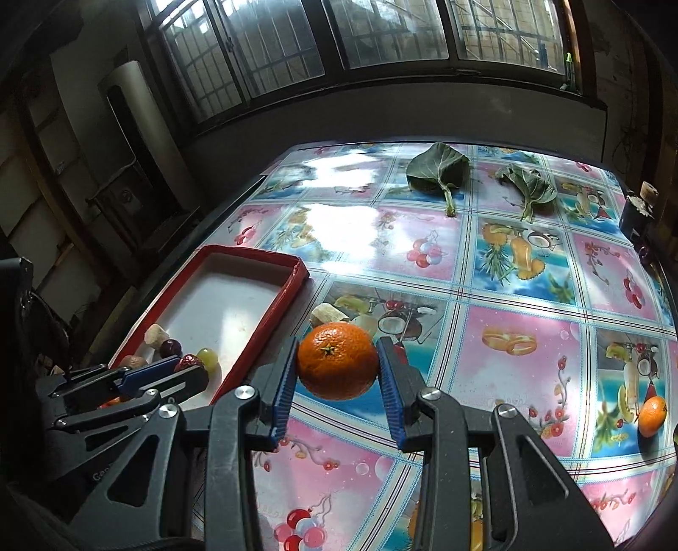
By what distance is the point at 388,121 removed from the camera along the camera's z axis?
1056 mm

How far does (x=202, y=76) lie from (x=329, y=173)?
6.200ft

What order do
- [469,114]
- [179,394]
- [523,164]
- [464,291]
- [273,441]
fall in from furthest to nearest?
[469,114] > [523,164] > [464,291] > [179,394] > [273,441]

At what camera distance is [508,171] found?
13.06 inches

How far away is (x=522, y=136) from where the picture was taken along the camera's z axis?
0.817 m

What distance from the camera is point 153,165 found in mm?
1357

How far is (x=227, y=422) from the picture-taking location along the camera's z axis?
6.0cm

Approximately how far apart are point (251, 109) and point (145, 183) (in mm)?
866

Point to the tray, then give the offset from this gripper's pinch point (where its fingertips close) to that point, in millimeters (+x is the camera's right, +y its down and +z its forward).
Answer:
(293, 279), offset (-45, -36, 133)

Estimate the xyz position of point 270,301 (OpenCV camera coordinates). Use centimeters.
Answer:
(-7.4, 2.5, 28.8)

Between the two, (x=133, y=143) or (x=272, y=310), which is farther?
(x=133, y=143)

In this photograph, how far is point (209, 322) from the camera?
11.49 inches

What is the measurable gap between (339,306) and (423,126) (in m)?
1.122

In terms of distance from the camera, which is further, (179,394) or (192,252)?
(192,252)

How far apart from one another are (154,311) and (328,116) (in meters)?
1.232

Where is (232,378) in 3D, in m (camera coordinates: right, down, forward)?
(-0.090, 0.086, 0.203)

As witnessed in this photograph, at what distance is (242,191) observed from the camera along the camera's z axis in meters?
0.553

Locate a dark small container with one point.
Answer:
(636, 211)

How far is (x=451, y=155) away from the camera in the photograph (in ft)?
1.303
